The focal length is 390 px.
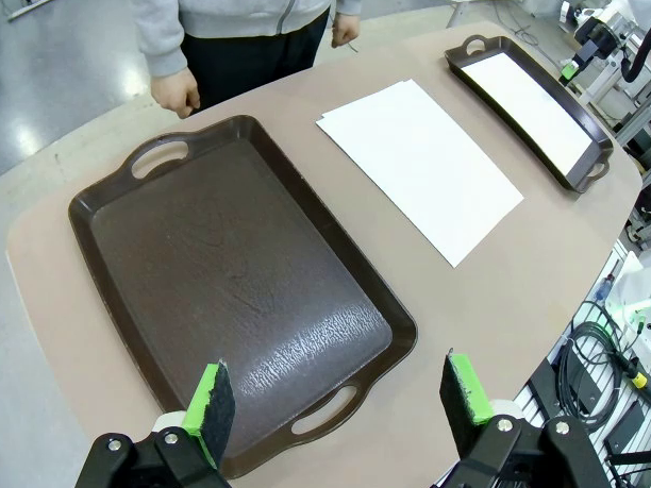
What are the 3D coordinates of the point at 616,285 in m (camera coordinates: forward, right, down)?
(0.745, 0.710, 0.098)

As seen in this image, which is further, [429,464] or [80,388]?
[429,464]

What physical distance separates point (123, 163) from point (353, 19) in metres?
0.594

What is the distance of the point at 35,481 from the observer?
0.901 m

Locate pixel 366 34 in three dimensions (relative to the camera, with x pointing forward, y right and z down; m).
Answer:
(2.153, 0.256, -1.309)

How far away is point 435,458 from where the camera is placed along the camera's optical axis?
39.9 cm

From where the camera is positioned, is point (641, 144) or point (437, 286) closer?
point (437, 286)

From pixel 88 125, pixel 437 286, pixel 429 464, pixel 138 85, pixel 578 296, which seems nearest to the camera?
pixel 429 464

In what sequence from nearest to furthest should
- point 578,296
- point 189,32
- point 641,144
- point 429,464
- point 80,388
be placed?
1. point 80,388
2. point 429,464
3. point 578,296
4. point 189,32
5. point 641,144

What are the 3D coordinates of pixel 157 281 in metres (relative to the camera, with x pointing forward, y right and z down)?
(0.422, -0.197, 0.043)

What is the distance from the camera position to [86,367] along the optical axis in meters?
0.368

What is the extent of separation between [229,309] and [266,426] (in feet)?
0.453

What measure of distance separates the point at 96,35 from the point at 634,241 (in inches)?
140.34

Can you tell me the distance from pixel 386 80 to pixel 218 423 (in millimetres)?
657

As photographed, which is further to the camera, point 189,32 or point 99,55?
point 99,55

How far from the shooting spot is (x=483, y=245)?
537 mm

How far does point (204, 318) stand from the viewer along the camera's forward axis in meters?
0.416

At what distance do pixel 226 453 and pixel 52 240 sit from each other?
345 mm

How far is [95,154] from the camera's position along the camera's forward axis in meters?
1.471

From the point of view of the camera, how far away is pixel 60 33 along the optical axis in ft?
5.722

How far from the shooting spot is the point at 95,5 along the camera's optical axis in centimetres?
188.8

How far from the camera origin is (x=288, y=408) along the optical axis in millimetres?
393

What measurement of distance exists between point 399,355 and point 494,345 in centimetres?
15.1
